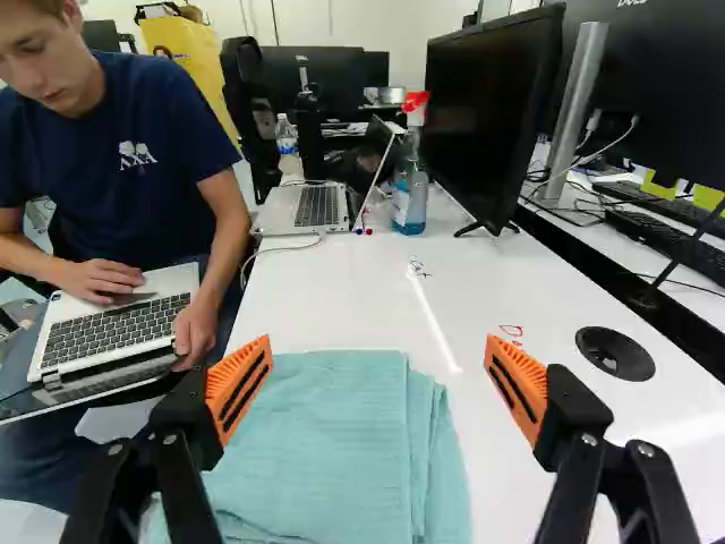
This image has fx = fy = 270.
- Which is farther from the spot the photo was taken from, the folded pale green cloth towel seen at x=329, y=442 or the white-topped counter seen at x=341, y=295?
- The white-topped counter.
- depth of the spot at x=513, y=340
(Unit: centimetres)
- Approx. 36.1 cm.
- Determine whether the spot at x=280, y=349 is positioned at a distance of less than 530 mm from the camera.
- Yes.
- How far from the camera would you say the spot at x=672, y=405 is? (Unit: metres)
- Approx. 0.281 m.
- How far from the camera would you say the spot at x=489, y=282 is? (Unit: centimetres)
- Approx. 46.8 cm.
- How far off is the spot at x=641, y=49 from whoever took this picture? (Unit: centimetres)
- Approx. 48.1 cm.
